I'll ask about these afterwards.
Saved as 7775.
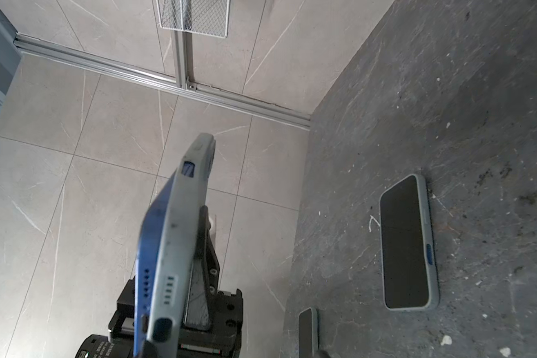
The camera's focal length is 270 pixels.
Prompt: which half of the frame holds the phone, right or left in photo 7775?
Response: right

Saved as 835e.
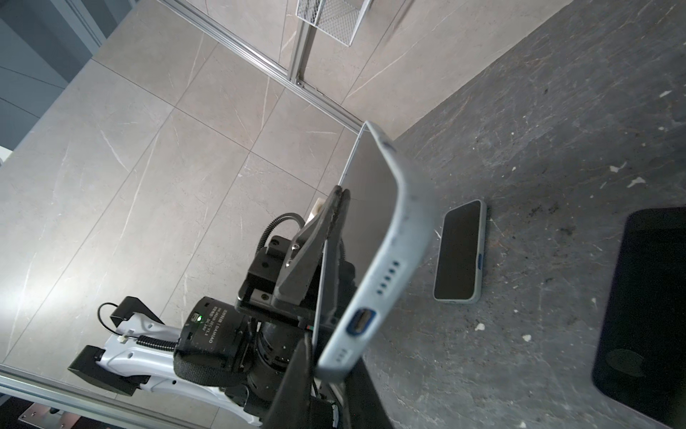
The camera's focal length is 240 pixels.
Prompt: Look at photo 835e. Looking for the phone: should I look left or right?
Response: right

